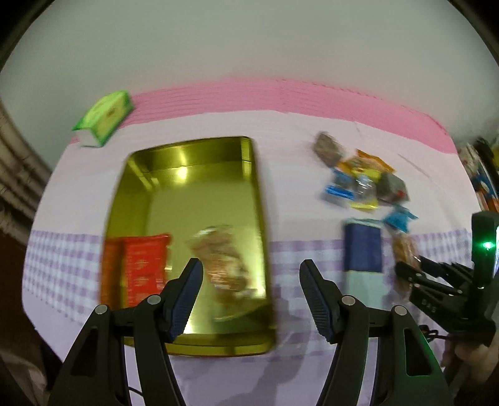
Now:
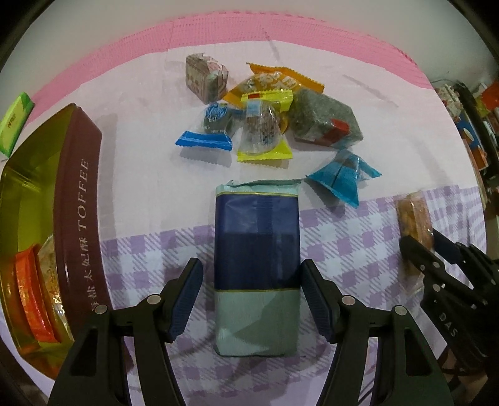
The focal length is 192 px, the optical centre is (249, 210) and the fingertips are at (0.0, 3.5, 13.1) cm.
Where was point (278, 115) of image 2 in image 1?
[371, 184]
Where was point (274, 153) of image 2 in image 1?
[369, 205]
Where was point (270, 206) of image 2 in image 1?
[371, 232]
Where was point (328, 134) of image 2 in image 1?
[393, 197]
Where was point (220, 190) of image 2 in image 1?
[350, 221]
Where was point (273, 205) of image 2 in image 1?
[372, 232]
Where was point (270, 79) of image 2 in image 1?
[368, 162]
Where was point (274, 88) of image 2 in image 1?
[370, 168]
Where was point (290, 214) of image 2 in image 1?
[378, 237]
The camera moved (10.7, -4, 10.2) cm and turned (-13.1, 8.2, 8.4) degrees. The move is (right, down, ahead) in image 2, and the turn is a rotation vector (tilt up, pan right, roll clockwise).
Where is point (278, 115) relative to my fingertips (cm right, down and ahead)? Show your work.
In image 1: (371, 184)
Lens distortion: too large to triangulate
Estimated depth ≈ 13.6 cm
Right of the camera ≈ 2.2 cm
Down from the camera ≈ -7.4 cm
Offset = (right, down, depth) - fingertips = (2.2, -7.4, 13.6) - (0.0, 3.5, 13.1) = (2.2, -10.9, 0.5) cm
Between the fingers? no
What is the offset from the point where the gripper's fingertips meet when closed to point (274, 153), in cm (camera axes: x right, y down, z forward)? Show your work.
In image 1: (369, 205)
Lens distortion: too large to triangulate
Estimated depth ≈ 13.8 cm
Right of the camera ≈ 1.8 cm
Down from the camera ≈ -4.3 cm
Offset = (right, down, depth) - fingertips = (1.8, -4.3, 13.8) - (0.0, 3.5, 13.1) = (1.8, -7.8, 0.7) cm
Between the fingers? no
